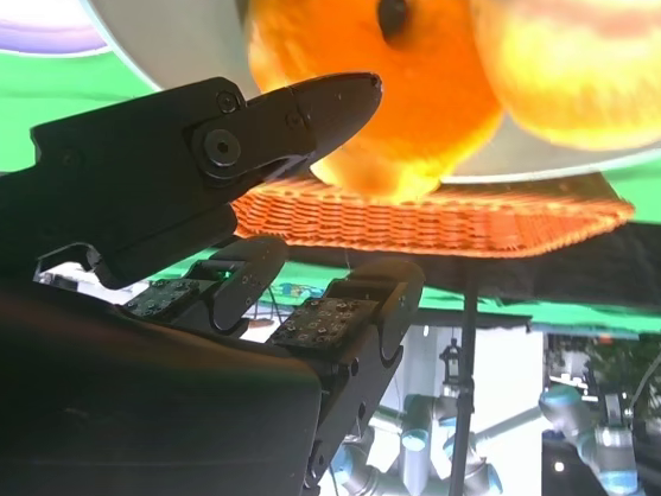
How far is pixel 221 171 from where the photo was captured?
0.082 metres

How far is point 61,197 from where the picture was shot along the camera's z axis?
0.216 feet

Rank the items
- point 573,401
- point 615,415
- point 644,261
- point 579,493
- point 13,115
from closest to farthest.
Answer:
point 13,115 → point 644,261 → point 615,415 → point 573,401 → point 579,493

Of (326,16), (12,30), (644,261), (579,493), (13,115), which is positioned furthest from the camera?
(579,493)

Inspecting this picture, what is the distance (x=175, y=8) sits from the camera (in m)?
0.155

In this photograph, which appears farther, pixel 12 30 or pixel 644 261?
pixel 644 261

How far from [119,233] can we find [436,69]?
0.134m

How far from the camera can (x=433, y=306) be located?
968mm

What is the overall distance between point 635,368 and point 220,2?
3.362 meters

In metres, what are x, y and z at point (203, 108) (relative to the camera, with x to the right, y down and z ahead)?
(-0.022, -0.024, 0.081)

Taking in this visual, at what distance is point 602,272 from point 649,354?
260.4cm

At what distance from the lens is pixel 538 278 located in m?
0.813

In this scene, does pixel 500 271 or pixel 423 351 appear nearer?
pixel 500 271

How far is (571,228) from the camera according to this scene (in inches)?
13.70

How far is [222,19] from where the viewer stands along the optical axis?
0.573ft

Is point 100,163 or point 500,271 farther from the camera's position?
point 500,271

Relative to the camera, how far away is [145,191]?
0.074 meters

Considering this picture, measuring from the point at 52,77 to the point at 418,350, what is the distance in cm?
140.1

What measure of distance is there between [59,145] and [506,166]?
0.190 m

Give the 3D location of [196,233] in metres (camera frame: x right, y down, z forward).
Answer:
(-0.024, -0.003, 0.081)

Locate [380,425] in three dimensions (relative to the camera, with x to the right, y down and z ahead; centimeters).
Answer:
(14.7, 52.3, 134.6)

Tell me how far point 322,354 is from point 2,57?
342 mm

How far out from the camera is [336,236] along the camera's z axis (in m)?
0.443
